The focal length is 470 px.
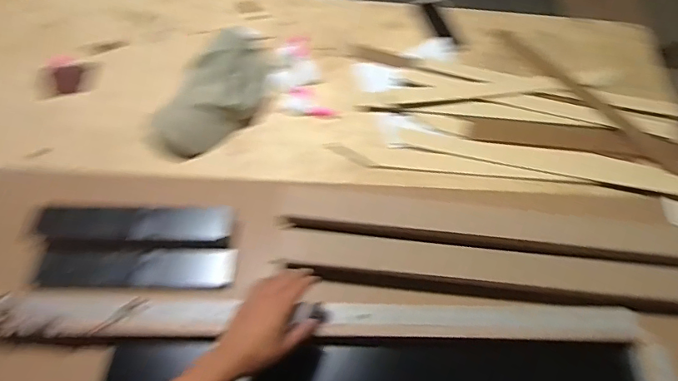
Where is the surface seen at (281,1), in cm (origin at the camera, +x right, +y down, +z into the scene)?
(-14.0, -46.6, 114.5)

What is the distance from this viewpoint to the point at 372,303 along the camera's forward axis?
2.460ft

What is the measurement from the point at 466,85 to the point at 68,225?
78.2 cm

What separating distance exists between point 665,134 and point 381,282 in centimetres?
66.7

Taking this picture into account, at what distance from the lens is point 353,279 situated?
780 millimetres

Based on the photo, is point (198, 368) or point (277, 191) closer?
point (198, 368)

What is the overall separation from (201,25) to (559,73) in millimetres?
862

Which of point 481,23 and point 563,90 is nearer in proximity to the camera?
point 563,90

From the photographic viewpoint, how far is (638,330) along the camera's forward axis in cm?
68.0

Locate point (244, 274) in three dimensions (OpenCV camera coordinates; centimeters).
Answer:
(-14.9, 13.4, 76.8)

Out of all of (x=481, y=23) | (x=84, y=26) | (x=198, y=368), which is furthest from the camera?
(x=84, y=26)

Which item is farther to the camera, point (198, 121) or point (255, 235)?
point (198, 121)

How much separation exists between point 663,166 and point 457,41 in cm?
50.7

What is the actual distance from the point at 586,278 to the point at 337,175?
0.463m

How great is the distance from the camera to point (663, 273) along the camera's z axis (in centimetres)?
68.6

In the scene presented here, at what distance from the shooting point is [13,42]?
1284 mm

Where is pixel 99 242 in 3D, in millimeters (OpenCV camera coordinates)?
(-388, 84, 805)

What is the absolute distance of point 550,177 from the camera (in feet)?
2.720

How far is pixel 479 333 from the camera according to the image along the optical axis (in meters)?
0.684

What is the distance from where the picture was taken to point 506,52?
103.1cm

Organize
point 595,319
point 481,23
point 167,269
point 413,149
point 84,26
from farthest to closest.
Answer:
point 84,26
point 481,23
point 413,149
point 167,269
point 595,319

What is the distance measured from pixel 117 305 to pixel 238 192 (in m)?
0.246

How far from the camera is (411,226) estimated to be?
81.1cm
